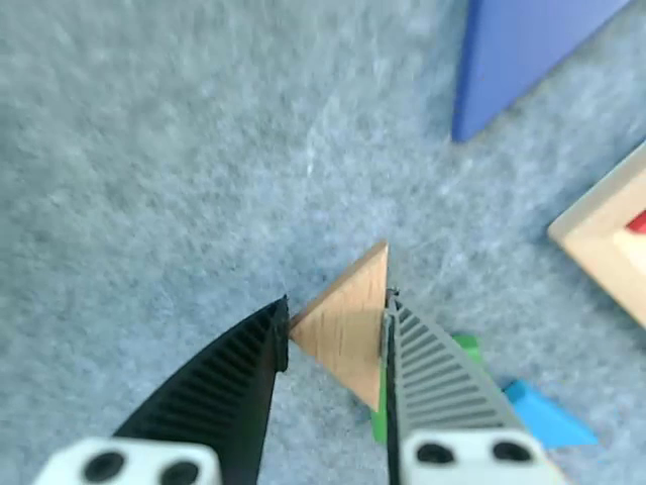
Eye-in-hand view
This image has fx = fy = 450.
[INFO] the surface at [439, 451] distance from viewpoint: 0.076 m
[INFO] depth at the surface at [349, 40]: 0.105 m
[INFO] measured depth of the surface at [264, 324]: 0.117 m
